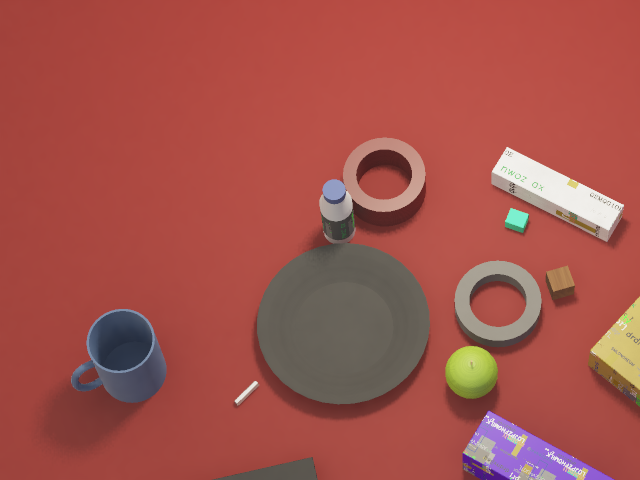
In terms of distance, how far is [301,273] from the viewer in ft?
9.002

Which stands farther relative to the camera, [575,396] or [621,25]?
[621,25]

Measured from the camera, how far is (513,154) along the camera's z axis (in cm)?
276.9

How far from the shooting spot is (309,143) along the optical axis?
9.318ft

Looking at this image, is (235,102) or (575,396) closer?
(575,396)

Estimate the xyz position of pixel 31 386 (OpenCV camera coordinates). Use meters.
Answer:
(-0.386, 0.196, 2.719)

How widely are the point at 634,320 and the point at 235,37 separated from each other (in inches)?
28.18

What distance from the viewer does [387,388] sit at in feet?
8.729

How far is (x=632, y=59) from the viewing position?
2861 millimetres

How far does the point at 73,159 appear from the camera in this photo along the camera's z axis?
2.854 metres

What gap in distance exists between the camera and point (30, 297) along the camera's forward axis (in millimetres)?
2772

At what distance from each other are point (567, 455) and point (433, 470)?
0.182 metres

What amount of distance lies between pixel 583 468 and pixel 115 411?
62.2 cm

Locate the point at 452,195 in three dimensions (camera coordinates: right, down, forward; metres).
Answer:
(0.182, -0.061, 2.793)

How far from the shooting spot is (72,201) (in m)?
2.827

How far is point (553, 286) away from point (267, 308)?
382mm
